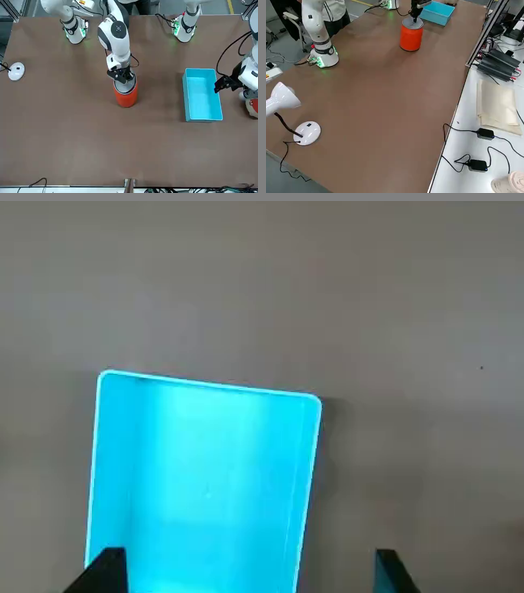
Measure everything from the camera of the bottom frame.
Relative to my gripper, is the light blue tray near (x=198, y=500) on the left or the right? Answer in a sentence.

The lateral correction needed for the light blue tray near (x=198, y=500) is to the left.

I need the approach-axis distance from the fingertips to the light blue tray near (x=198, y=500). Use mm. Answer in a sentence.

Projected onto the approach axis, the distance from the fingertips to the light blue tray near (x=198, y=500) comes to 396 millimeters.

